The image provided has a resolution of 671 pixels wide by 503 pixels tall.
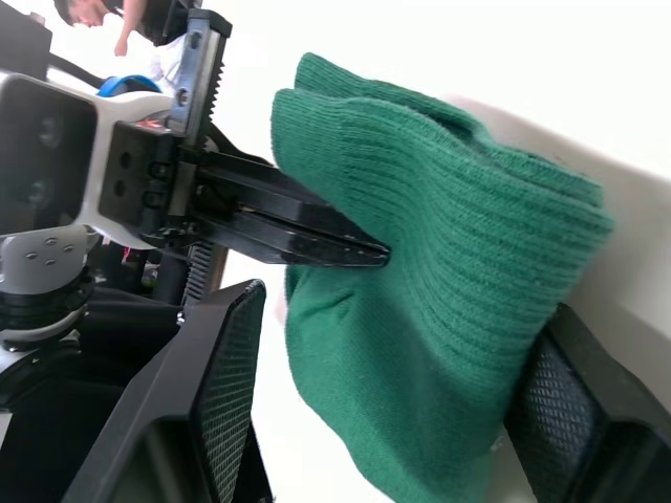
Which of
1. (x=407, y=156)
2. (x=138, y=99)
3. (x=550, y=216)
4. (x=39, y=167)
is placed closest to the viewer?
(x=550, y=216)

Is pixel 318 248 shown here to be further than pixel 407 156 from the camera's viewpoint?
Yes

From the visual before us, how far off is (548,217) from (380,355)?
64mm

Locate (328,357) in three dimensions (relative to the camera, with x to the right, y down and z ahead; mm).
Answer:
(-2, 34, 129)

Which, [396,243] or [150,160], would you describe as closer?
[396,243]

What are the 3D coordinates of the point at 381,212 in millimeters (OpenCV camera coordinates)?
(12, -9, 104)

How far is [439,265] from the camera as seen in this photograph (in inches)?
3.01

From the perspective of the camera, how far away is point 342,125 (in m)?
0.095

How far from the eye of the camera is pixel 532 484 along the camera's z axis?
2.76 inches

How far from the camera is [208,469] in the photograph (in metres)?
0.063

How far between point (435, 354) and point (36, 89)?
0.131 m

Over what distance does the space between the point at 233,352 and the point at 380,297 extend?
54mm

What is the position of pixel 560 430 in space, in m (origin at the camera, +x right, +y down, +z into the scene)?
(0.036, 0.029, 0.064)

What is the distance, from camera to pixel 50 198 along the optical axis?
0.133 meters

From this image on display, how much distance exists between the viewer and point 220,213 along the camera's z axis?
154mm

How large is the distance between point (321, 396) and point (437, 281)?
0.225 feet

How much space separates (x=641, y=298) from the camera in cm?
7.6

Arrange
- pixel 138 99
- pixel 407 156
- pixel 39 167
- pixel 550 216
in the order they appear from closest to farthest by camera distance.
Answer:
pixel 550 216
pixel 407 156
pixel 39 167
pixel 138 99

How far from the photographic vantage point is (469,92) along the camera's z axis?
0.428 ft

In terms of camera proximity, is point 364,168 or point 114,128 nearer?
point 364,168

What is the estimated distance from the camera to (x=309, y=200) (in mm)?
135

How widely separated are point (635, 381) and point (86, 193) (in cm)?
16.3

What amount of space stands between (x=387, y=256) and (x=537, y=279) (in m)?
0.053
